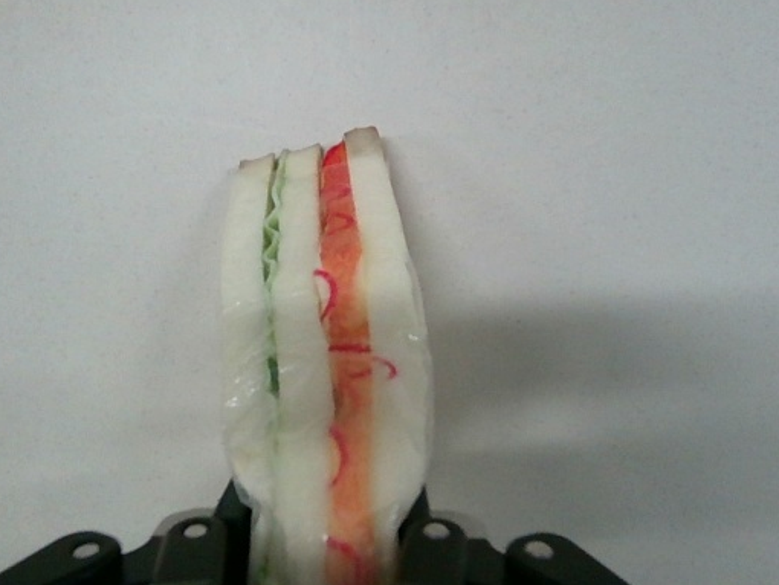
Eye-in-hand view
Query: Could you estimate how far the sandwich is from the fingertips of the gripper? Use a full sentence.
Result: The sandwich lies roughly 5.0 centimeters from the fingertips.
